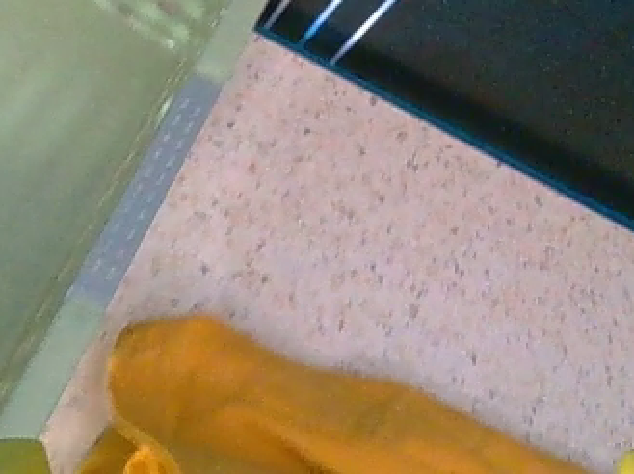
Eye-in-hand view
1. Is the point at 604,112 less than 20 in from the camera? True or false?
True.
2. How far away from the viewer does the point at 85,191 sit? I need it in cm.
About 28.8 cm.
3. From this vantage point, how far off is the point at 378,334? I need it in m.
The depth is 0.333 m.
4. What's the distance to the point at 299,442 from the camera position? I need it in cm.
About 28.3 cm.
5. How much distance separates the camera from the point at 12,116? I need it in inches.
It's about 11.1 in away.
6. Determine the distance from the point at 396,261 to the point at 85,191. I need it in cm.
roughly 14.1 cm
